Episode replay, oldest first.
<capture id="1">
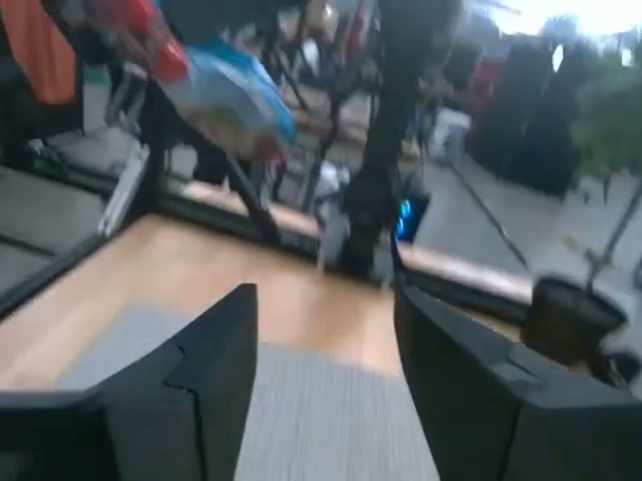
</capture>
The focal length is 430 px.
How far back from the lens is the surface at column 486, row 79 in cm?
458.1

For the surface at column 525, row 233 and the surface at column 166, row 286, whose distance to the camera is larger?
surface at column 525, row 233

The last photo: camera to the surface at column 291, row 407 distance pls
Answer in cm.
42.1

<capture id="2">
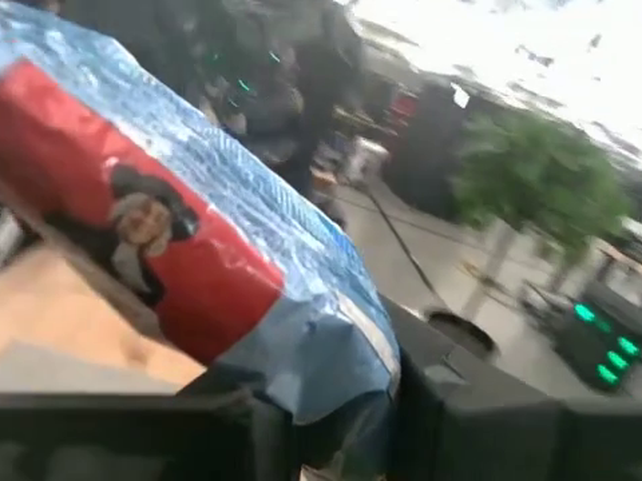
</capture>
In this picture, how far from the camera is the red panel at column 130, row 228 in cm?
5.9

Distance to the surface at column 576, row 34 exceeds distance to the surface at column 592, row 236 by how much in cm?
367.7

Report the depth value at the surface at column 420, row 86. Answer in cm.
468.2

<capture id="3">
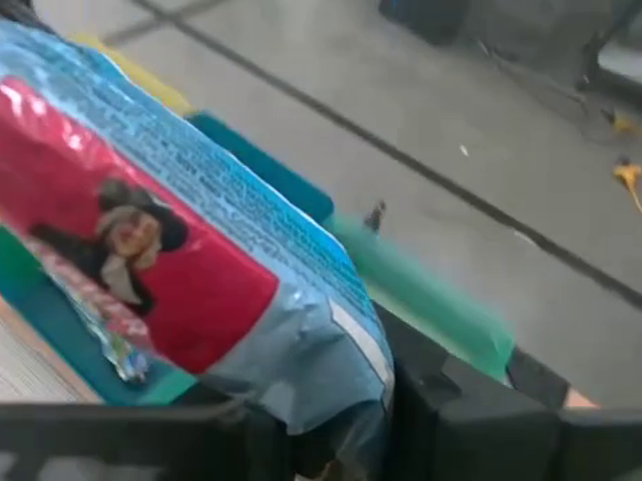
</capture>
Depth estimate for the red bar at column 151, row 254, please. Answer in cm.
5.9

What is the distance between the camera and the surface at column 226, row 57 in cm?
214.9

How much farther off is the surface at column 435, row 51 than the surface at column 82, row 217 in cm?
255.1

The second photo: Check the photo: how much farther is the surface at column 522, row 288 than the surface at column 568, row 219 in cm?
386.7

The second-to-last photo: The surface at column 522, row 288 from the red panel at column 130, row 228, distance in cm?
485.5

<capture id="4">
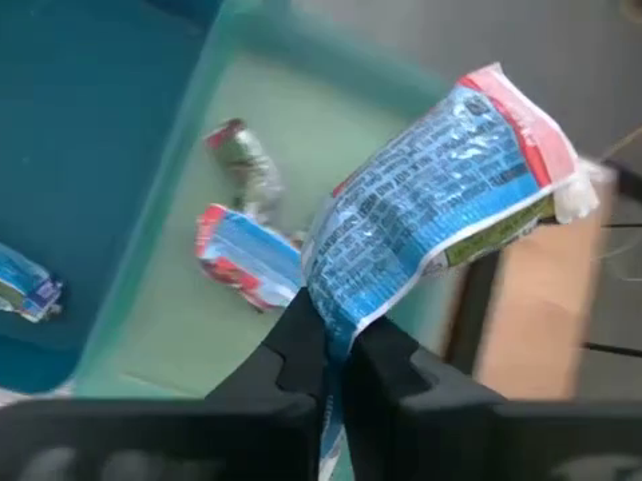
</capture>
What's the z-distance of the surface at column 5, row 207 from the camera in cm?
25.1

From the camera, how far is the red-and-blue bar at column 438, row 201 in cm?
7.8

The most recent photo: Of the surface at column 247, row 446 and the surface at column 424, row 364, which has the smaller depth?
surface at column 247, row 446

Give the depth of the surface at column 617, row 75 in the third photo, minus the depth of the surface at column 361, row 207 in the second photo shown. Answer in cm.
-238.9

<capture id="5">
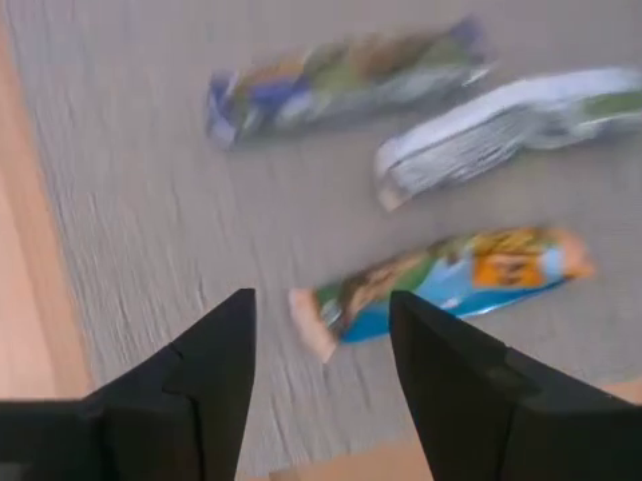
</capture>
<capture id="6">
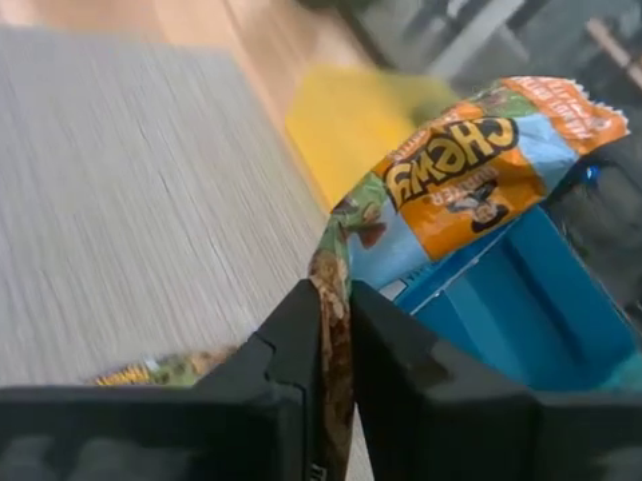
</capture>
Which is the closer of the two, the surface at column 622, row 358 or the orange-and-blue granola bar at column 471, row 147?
orange-and-blue granola bar at column 471, row 147

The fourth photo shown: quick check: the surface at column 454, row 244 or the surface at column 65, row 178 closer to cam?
surface at column 454, row 244

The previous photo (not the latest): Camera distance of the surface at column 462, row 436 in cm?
7.4

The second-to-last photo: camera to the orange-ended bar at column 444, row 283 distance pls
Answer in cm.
18.9

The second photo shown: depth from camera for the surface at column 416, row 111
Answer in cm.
472.7

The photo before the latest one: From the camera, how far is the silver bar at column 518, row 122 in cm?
18.5

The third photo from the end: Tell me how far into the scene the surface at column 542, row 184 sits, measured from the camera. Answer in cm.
7.8

